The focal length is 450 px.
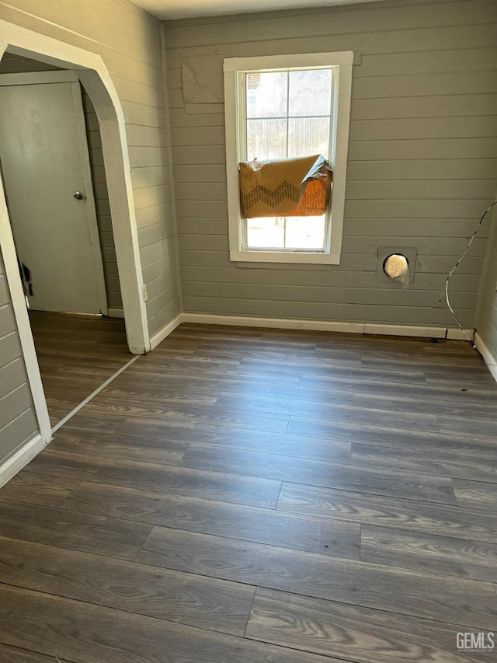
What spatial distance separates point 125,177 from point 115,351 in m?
1.31

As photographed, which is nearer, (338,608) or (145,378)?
(338,608)

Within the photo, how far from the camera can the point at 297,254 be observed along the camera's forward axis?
366cm

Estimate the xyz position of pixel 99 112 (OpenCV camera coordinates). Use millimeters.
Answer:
(-946, -1394, 2832)

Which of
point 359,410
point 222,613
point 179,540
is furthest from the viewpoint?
point 359,410

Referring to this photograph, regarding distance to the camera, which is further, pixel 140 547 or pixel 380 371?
pixel 380 371

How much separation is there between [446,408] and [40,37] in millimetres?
2862

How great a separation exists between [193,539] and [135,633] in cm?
40

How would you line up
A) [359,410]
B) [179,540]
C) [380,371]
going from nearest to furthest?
[179,540]
[359,410]
[380,371]

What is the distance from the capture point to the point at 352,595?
1530 mm

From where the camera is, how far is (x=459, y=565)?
163 cm

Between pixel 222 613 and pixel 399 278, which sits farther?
pixel 399 278

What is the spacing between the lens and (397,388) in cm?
286

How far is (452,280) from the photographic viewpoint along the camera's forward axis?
11.4 ft

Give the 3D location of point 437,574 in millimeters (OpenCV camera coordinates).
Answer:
(680, 871, 1601)

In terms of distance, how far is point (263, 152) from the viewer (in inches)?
138

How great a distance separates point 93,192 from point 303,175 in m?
1.84

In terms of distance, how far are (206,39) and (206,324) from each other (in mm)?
2237

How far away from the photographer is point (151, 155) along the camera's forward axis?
3.36m

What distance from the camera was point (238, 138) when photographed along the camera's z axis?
3494 mm

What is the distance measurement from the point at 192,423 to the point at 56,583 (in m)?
1.07

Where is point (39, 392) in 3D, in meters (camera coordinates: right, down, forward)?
(-1.06, 0.31, 2.26)

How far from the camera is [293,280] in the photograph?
3.76 meters
